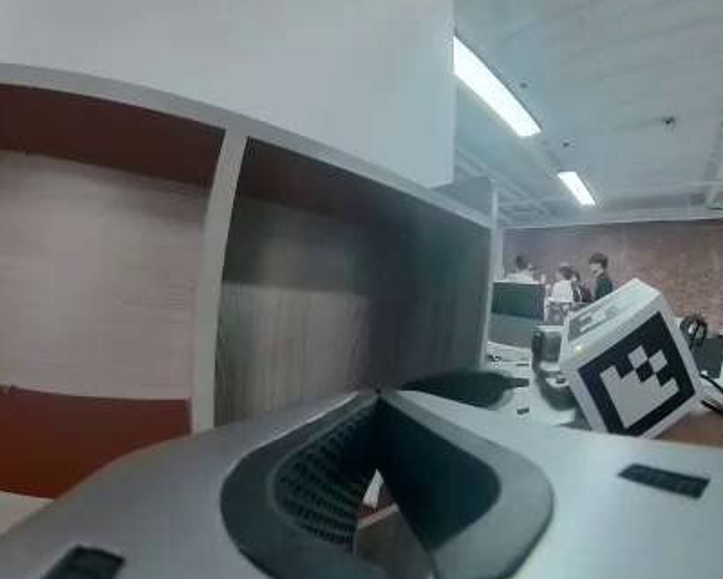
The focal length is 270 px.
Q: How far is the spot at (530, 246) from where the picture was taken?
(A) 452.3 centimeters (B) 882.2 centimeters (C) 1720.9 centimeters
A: (A)
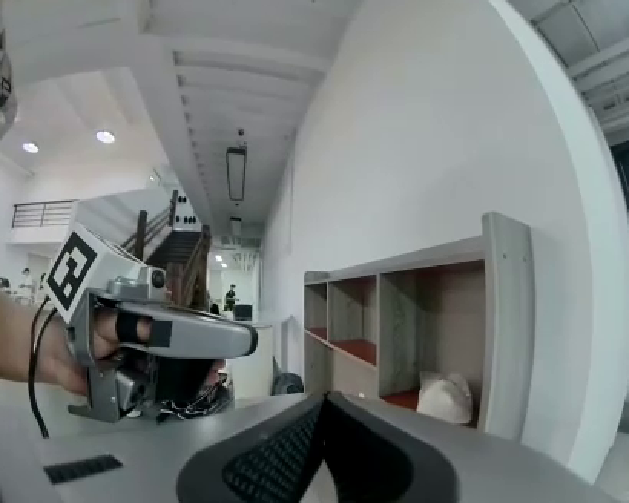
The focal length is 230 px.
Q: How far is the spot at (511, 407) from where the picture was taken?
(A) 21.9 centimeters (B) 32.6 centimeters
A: (A)
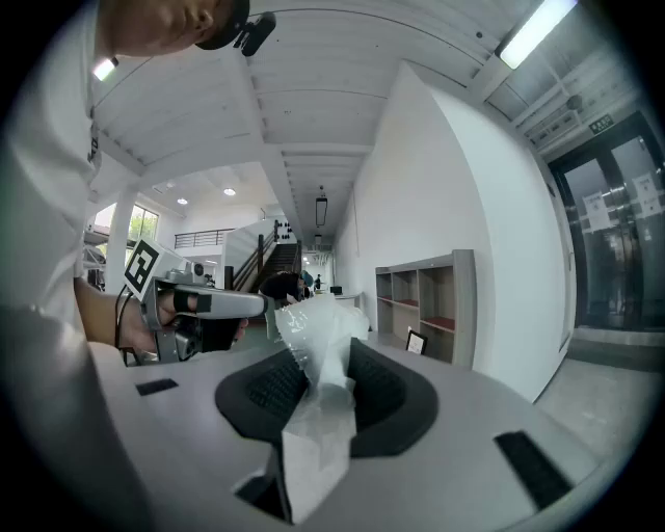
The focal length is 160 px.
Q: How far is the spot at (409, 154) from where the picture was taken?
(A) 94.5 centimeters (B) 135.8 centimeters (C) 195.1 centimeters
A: (A)
